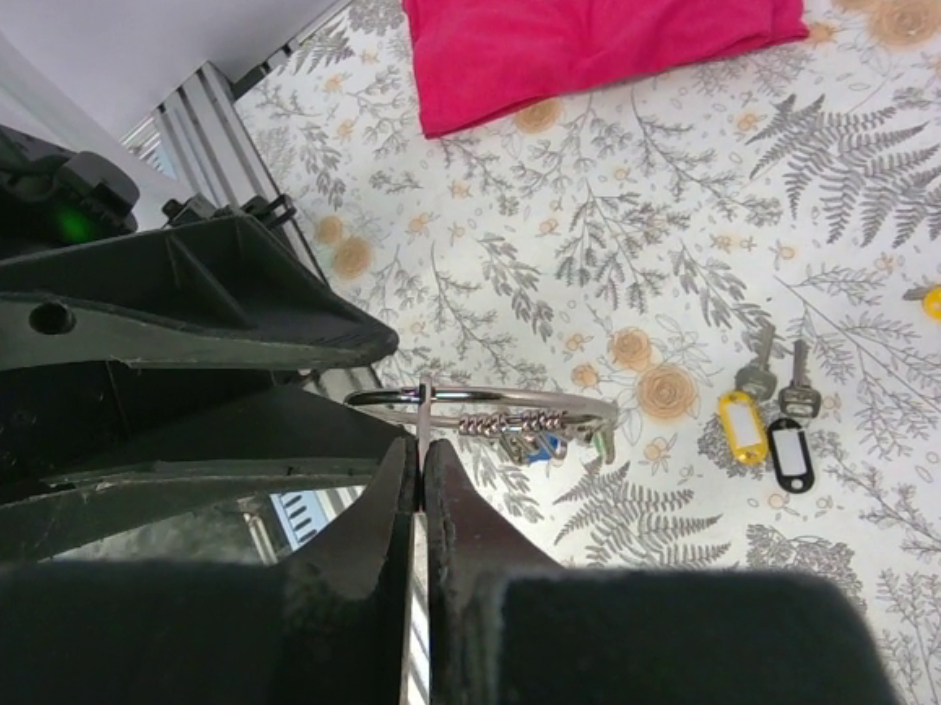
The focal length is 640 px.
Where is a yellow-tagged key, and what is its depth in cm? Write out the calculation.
Pixel: (741, 421)
Opposite edges: (732, 392), (753, 464)
Size in the image = sqrt((753 - 732)**2 + (464 - 392)**2) = 75 px
Real size ~ 4.9 cm
Depth = focal length * real size / size in the image = 640 * 4.9 / 75 = 41.8 cm
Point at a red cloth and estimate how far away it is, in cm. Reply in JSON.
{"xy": [600, 28], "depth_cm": 50.4}
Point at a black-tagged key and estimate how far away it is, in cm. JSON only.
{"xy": [789, 454], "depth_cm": 40.8}
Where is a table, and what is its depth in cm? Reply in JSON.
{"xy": [665, 231], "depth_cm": 47.2}
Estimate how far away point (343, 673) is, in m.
0.04
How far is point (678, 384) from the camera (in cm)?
44.5
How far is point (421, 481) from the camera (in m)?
0.12
